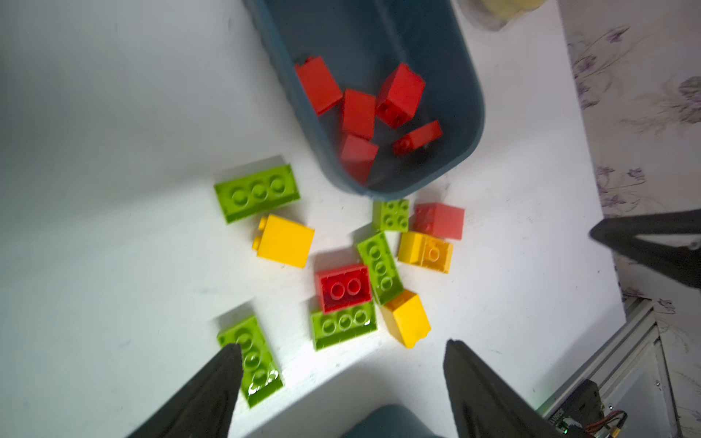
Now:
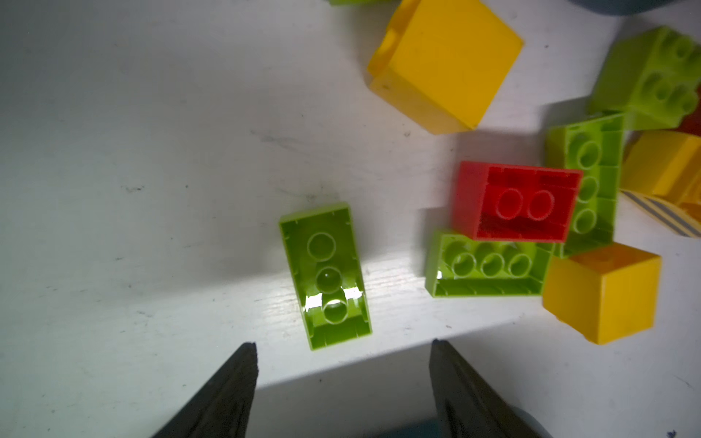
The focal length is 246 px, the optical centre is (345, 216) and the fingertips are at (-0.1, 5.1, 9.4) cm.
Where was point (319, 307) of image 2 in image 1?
[249, 380]
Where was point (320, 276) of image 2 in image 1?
[247, 360]
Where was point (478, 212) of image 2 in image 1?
[322, 300]
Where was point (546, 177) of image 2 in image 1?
[351, 273]
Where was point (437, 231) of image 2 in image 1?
[310, 312]
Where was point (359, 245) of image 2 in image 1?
[267, 335]
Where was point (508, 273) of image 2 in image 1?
[355, 323]
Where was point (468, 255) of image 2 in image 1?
[330, 321]
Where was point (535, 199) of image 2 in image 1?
[350, 284]
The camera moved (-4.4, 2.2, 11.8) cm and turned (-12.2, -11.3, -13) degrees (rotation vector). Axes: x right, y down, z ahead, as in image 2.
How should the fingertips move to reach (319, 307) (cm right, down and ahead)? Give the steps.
Same point in image 1: (249, 380)
Lens distortion: small, but non-square pixels can throw off triangulation
Estimated depth ≈ 12.2 cm
Right of the camera ≈ -1.3 cm
Down from the camera ≈ 4.2 cm
Offset = (right, down, depth) - fingertips = (-1.3, 4.2, 12.2) - (-0.1, 5.1, 9.4) = (-1.2, -0.9, 2.8) cm
Is that point where the fingertips would close? no
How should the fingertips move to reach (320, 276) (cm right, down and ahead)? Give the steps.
Same point in image 1: (247, 360)
Lens distortion: small, but non-square pixels can throw off triangulation
Estimated depth ≈ 11.9 cm
Right of the camera ≈ -1.2 cm
Down from the camera ≈ 2.7 cm
Offset = (right, down, depth) - fingertips = (-1.2, 2.7, 11.9) - (-0.1, 5.1, 9.4) = (-1.1, -2.4, 2.5) cm
Is that point where the fingertips would close? no
